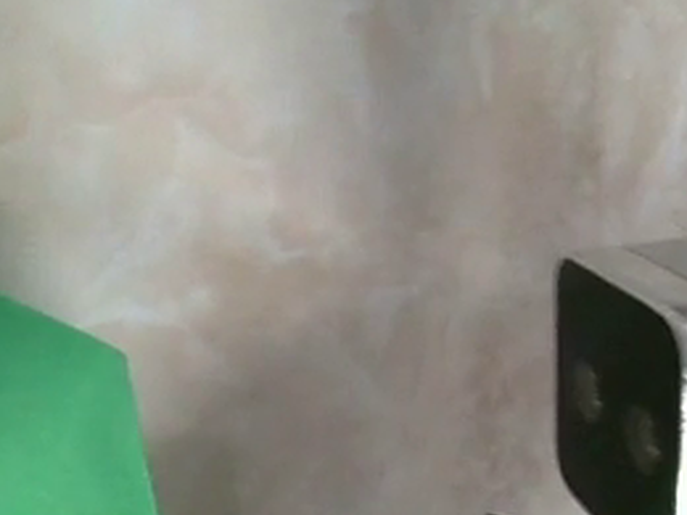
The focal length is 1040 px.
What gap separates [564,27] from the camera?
0.283 meters

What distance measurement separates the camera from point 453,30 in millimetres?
231

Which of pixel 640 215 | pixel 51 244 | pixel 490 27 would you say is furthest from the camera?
pixel 640 215

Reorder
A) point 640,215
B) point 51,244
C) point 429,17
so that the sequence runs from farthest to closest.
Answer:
point 640,215 → point 429,17 → point 51,244

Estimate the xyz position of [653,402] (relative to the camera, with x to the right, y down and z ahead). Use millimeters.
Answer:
(42, 20, 139)

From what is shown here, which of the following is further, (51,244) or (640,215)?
(640,215)

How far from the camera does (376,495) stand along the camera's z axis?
23.0cm

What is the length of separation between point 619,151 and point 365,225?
0.500ft

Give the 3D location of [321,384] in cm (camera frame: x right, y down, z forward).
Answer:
(-0.4, 2.5, 20.4)

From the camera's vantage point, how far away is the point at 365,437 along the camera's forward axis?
0.732ft

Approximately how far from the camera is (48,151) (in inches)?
5.50

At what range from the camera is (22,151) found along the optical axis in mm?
136

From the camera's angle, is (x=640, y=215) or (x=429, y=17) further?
(x=640, y=215)

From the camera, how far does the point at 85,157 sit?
145mm

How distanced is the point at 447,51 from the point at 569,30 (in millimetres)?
70

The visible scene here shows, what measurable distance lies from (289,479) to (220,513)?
21 millimetres

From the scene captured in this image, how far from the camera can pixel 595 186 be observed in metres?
0.322

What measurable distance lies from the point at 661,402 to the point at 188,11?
89 millimetres

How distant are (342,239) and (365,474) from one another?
0.055 meters

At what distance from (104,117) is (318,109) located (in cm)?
5.3

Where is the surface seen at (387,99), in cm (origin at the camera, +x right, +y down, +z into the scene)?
(0.9, -3.1, 21.1)

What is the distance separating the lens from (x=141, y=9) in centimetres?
15.1
